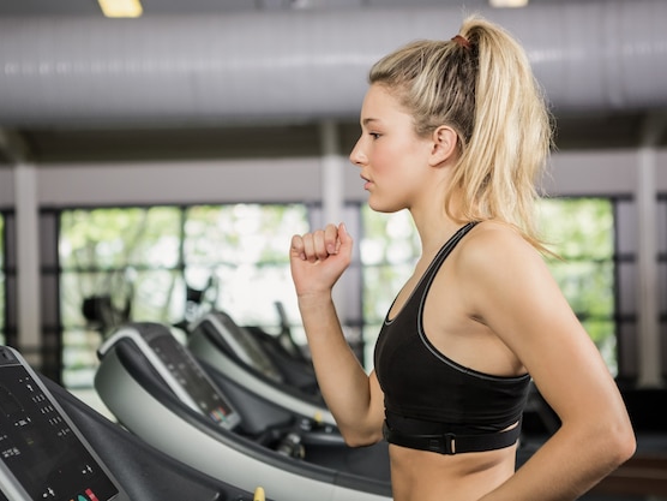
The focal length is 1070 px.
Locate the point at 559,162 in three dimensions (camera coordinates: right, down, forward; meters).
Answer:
(2.03, -0.79, 9.59)

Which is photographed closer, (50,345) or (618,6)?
(618,6)

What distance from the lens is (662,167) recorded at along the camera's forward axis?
9.48 m

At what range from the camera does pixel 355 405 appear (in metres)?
1.29

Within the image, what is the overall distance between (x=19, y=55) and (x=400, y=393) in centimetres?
382

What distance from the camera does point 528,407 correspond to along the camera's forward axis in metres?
7.88

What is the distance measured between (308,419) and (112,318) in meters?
3.16

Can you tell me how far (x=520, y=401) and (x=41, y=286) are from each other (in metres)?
9.19

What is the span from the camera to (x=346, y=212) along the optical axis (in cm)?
963

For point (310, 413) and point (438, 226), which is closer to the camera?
point (438, 226)

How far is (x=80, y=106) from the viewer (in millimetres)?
4604

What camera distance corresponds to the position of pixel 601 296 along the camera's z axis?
948cm

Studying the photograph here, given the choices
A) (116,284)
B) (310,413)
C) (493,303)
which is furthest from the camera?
(116,284)

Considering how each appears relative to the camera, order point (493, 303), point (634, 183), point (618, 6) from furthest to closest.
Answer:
point (634, 183)
point (618, 6)
point (493, 303)

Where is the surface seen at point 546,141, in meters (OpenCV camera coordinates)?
(0.23, -0.12, 1.13)

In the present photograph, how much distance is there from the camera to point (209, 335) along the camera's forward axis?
2.98 m

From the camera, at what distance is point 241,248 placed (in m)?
9.71

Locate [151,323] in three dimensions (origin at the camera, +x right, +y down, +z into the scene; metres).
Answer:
(-0.35, 0.14, 2.08)

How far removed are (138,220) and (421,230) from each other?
8.85m

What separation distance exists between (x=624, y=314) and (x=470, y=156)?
8.77 metres

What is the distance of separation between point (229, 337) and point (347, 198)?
659cm

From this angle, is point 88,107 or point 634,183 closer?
point 88,107

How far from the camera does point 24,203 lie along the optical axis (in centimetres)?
985
